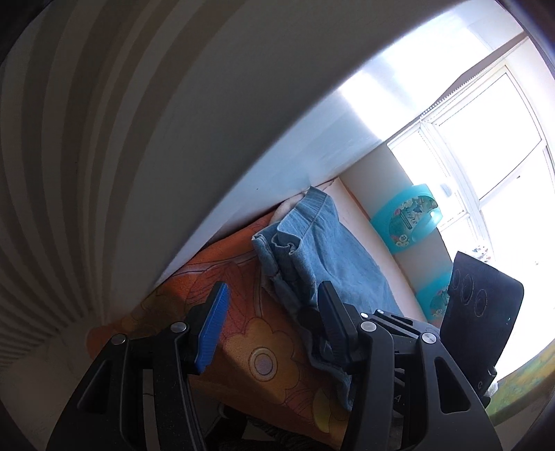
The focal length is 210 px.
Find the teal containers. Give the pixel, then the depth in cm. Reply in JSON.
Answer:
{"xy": [408, 220], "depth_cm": 52.1}

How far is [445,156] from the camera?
3.248 feet

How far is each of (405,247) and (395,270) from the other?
0.100 m

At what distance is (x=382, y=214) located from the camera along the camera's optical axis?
0.568 meters

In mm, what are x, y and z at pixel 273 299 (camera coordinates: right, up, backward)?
(0, -50, -147)

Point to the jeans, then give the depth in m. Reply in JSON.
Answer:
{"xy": [312, 250], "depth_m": 0.198}

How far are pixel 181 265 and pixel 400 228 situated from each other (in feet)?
1.958

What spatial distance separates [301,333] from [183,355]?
0.329 ft

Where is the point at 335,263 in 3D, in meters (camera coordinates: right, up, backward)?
(0.066, -0.036, -0.218)

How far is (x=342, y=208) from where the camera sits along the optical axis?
0.411 metres

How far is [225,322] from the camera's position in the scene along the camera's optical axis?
4.42 inches

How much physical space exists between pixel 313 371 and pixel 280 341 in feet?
0.127

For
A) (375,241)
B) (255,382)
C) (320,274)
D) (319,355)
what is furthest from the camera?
(375,241)

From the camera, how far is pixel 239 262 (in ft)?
0.480

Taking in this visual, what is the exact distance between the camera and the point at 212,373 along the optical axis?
0.101m

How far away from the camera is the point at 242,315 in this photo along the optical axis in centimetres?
12.3

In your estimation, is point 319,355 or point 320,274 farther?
point 320,274

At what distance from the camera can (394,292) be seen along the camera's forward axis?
1.284ft

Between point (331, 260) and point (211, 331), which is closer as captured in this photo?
point (211, 331)
